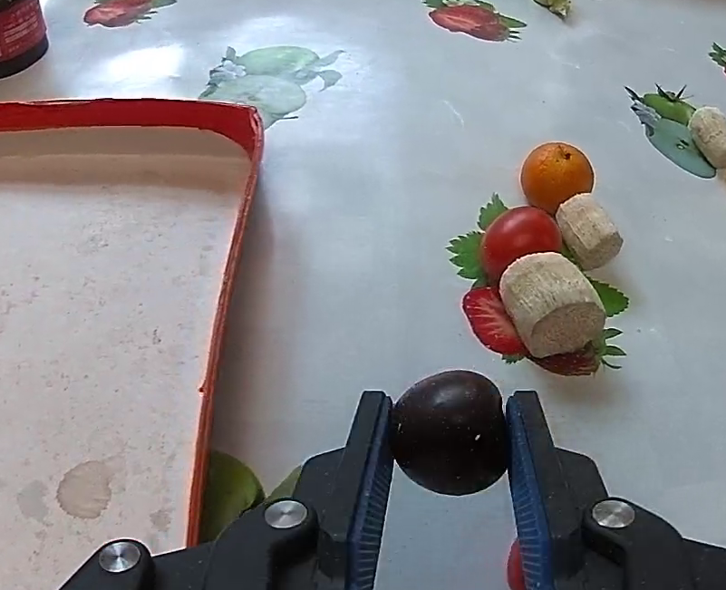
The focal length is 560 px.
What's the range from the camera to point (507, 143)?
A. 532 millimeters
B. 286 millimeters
B. 286 millimeters
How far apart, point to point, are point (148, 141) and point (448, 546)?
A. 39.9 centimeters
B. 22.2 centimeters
B. 22.2 centimeters
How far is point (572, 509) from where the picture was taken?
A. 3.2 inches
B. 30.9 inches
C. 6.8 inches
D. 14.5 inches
A. 3.2 inches
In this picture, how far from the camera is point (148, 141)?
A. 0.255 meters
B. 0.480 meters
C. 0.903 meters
A. 0.255 meters
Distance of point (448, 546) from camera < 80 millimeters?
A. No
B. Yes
A. No
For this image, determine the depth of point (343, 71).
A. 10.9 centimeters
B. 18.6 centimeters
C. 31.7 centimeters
C. 31.7 centimeters
